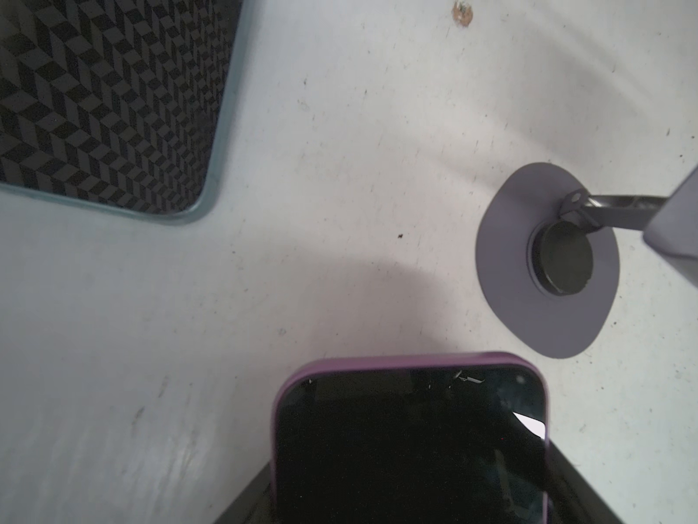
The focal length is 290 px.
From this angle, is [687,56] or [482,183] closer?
[482,183]

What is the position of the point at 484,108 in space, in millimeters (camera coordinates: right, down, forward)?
(67, -70, 138)

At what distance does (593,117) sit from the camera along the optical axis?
0.153m

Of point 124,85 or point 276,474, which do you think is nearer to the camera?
point 276,474

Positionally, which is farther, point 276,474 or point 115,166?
point 115,166

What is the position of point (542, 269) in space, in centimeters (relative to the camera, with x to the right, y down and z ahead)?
(9.0, 0.3, 12.2)

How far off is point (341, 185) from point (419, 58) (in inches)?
2.72

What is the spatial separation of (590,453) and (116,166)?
22.2cm

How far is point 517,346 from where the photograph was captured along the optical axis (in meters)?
0.125

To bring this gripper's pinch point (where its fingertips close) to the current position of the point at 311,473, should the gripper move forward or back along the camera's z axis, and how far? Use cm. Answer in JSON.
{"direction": "back", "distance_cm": 2.1}

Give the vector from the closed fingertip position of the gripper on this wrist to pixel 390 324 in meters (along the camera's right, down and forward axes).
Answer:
(0.001, -0.032, 0.024)

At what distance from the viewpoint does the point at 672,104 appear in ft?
0.555

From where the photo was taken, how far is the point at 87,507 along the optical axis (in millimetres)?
96

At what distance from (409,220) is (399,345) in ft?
0.160

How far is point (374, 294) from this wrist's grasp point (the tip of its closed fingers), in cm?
5.0

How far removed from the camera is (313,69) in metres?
0.124

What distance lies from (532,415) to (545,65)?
17.2cm

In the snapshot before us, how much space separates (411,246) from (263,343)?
0.218 feet

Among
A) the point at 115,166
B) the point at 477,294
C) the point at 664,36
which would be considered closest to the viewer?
the point at 115,166

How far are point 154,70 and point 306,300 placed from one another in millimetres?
80

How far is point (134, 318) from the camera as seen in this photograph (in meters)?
0.102

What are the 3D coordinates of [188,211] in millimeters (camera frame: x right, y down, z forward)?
(-50, -15, 105)

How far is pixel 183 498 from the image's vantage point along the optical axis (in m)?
0.099

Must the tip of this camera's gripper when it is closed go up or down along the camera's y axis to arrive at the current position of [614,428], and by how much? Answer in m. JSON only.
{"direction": "down", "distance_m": 0.027}

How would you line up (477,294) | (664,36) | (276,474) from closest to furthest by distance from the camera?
(276,474)
(477,294)
(664,36)

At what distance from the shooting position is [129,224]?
10.5 cm

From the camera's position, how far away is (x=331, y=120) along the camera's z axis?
123 millimetres
